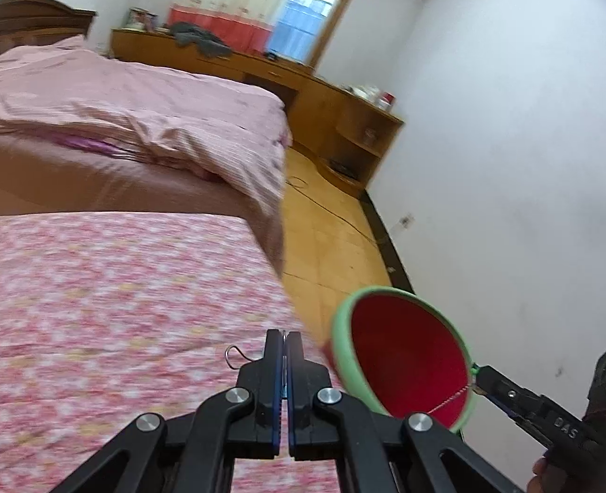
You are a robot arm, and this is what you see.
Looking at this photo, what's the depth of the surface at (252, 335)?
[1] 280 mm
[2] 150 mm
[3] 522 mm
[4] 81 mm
1
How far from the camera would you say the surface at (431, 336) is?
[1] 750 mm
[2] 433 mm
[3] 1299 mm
2
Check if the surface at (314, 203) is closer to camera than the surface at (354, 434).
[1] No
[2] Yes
1
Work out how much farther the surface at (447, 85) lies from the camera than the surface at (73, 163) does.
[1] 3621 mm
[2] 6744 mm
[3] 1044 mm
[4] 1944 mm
3
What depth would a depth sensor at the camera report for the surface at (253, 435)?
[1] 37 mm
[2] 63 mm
2
